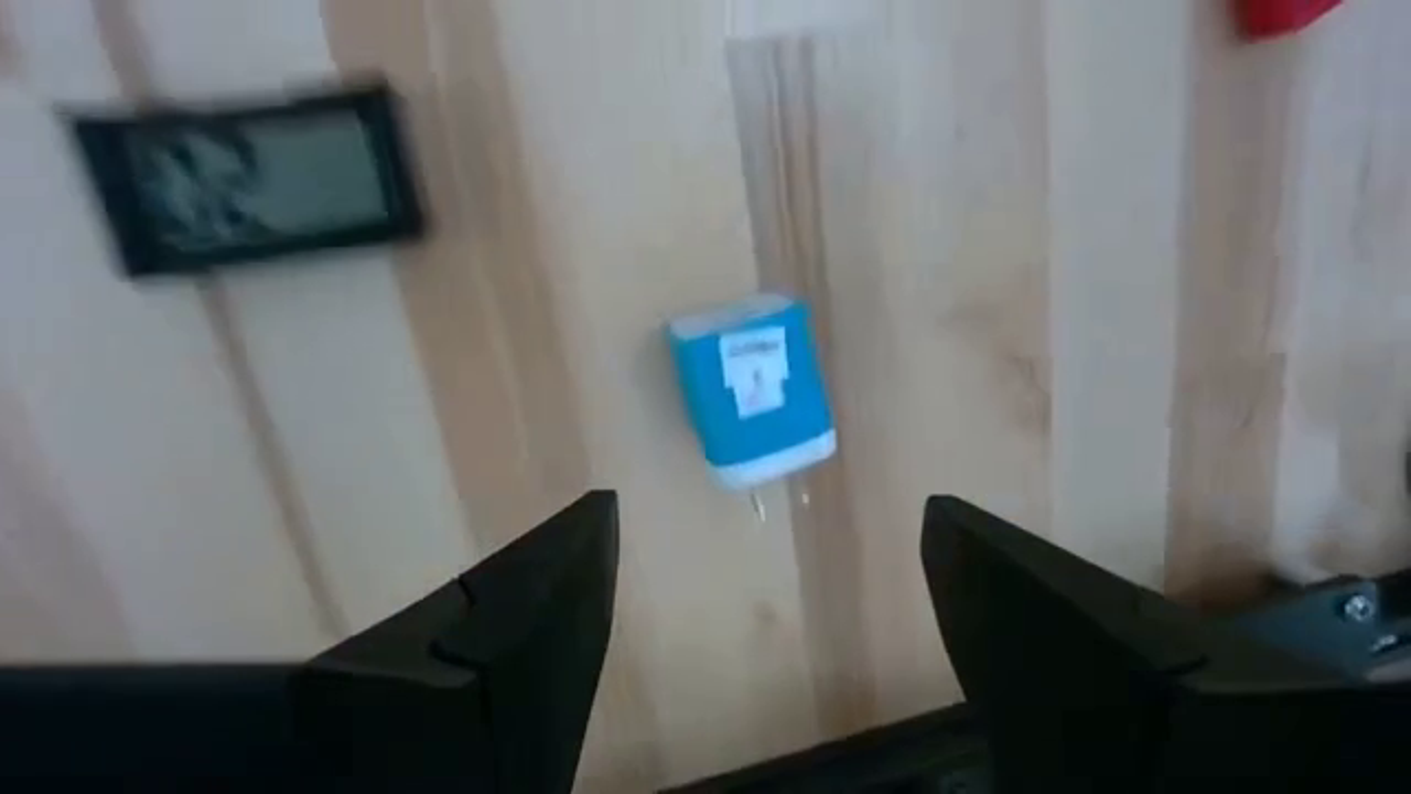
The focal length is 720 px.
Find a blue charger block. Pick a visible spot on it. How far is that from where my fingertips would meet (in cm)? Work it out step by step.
Where the fingertips would meet: at (774, 522), depth ≈ 10.9 cm
Blue charger block: at (741, 345), depth ≈ 16.5 cm
Ahead = object depth - fingertip depth = 16.5 - 10.9 = 5.6 cm
Right of the fingertips ≈ -0.2 cm
Down from the fingertips ≈ -3.1 cm
Distance = √(ahead² + right² + down²) = √(5.6² + (-0.2)² + (-3.1)²) = 6.4 cm
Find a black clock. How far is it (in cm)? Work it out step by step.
Location: (237, 184)
Opposite edges: (240, 107), (256, 260)
Span in pixels = √((256 - 240)² + (260 - 107)²) = 154 px
Physical span ≈ 3.2 cm
Distance = focal length · physical span / span in pixels = 720 · 3.2 / 154 = 15.0 cm
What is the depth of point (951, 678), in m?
0.246
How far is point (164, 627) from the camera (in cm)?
18.7
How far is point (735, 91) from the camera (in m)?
0.179
